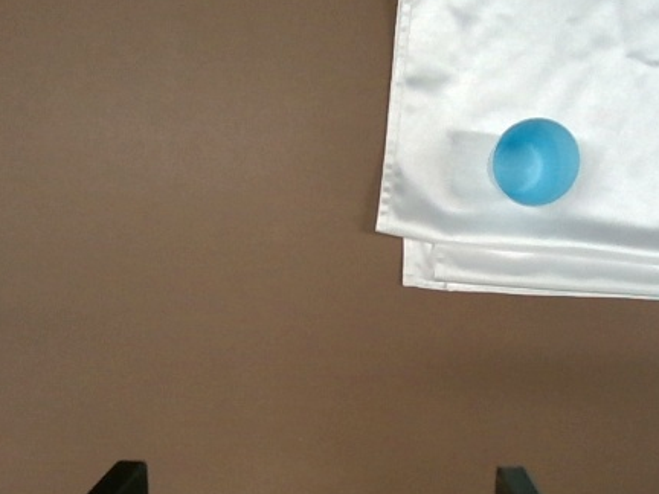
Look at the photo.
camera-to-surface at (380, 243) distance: 60.1 centimetres
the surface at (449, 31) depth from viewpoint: 57.4 centimetres
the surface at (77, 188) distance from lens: 62.5 centimetres
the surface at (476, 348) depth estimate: 60.0 centimetres
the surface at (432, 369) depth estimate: 60.7 centimetres
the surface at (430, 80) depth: 58.1 centimetres
